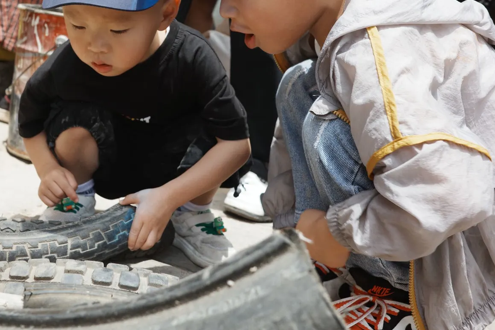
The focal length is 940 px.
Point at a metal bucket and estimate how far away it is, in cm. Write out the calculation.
Position in the image: (31, 59)
Endpoints: (9, 152), (43, 9)
Size in pixels = √((43 - 9)² + (152 - 9)²) = 147 px
Real size ≈ 26.5 cm
Depth = focal length · real size / size in pixels = 940 · 26.5 / 147 = 169.5 cm
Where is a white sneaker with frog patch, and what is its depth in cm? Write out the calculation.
Position in the image: (201, 237)
Endpoints: (174, 212), (225, 259)
Size in pixels = √((225 - 174)² + (259 - 212)²) = 69 px
Real size ≈ 9.8 cm
Depth = focal length · real size / size in pixels = 940 · 9.8 / 69 = 133.5 cm
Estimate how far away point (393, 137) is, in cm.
100.0
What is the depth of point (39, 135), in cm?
137.4
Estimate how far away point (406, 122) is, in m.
0.994
